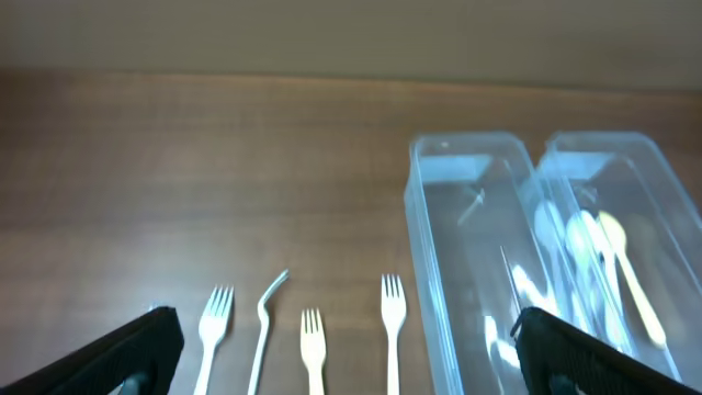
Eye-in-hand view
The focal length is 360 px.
> What distance is the surface at <522, 116> from the camera at?
A) 16.9 centimetres B) 55.6 centimetres C) 30.6 centimetres D) 9.3 centimetres
B
> Kindly provide the distance between the surface at <454, 213> and the surface at <567, 191>.
A) 7.6 centimetres B) 1.7 centimetres C) 3.6 centimetres D) 15.8 centimetres
D
> Less than 60 centimetres between the lens and the surface at <55, 336>?
A) No B) Yes
B
> Estimate the distance between the camera and the surface at <182, 255>.
A) 119.1 centimetres B) 70.9 centimetres C) 200.3 centimetres D) 42.1 centimetres
D
> How far into the scene is the surface at <567, 191>, counting from the camera?
A) 47.5 centimetres B) 267.7 centimetres C) 150.5 centimetres D) 84.5 centimetres
A
> Which is nearest the camera out of the surface at <127, 40> and the surface at <407, 379>?
A) the surface at <127, 40> B) the surface at <407, 379>
B
